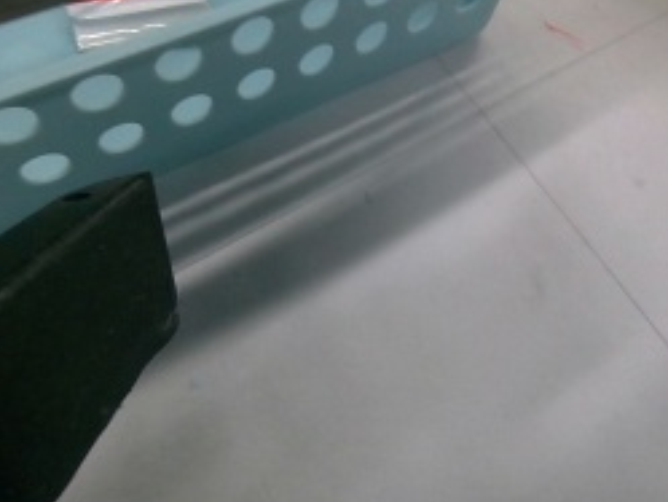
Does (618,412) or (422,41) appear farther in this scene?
(422,41)

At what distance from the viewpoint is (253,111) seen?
14.0cm

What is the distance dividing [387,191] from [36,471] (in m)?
0.100

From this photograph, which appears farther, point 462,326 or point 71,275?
point 462,326

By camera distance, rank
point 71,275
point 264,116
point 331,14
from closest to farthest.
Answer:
1. point 71,275
2. point 331,14
3. point 264,116

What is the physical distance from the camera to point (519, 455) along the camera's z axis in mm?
123

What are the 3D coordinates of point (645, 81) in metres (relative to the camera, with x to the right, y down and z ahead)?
(0.094, -0.052, 0.165)

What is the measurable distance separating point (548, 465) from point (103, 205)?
4.03 inches

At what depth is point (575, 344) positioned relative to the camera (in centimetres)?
13.3

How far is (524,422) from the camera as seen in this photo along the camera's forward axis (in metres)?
0.125

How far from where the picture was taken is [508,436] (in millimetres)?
124

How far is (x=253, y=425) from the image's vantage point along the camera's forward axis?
0.409 feet

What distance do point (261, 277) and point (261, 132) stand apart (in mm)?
39

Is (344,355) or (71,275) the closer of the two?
(71,275)

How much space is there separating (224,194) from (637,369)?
108 millimetres

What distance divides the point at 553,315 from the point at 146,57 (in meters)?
0.103

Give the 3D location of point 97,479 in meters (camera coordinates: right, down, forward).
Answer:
(-0.045, 0.044, 0.120)

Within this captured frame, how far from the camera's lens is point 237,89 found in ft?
0.422

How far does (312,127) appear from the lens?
0.501 feet

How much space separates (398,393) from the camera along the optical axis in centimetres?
12.8

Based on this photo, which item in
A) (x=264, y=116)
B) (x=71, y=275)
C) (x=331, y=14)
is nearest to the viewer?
(x=71, y=275)

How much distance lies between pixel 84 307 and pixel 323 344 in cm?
6.7

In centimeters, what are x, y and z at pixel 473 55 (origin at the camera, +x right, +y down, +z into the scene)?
(4.1, -5.7, 16.5)
